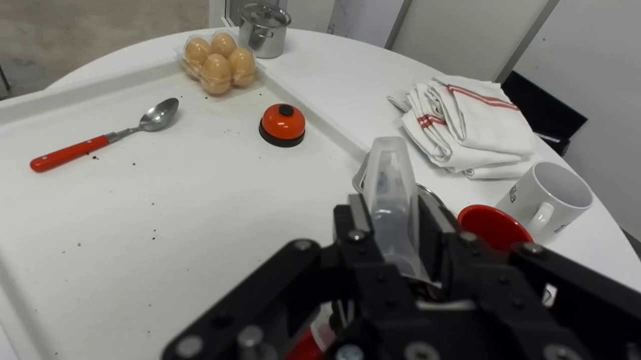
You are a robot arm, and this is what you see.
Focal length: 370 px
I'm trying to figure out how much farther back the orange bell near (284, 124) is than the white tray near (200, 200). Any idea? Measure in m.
about 0.071 meters

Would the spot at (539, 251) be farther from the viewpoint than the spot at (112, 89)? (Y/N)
N

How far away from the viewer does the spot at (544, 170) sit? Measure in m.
about 0.503 meters

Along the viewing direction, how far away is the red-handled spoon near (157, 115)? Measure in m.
about 0.502 meters

